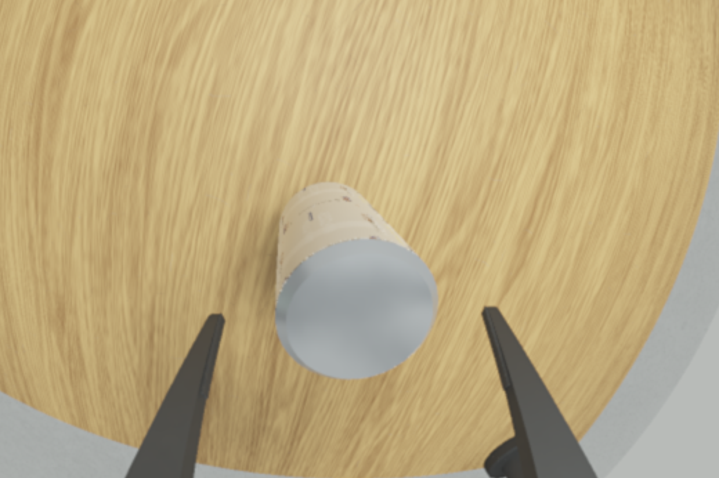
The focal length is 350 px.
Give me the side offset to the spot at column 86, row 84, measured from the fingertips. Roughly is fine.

Left by 185 mm.

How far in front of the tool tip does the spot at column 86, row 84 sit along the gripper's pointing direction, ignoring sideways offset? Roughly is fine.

125 mm.

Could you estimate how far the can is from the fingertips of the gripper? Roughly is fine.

19 mm.

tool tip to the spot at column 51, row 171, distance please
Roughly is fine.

246 mm.

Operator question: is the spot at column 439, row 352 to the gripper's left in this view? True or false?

False.

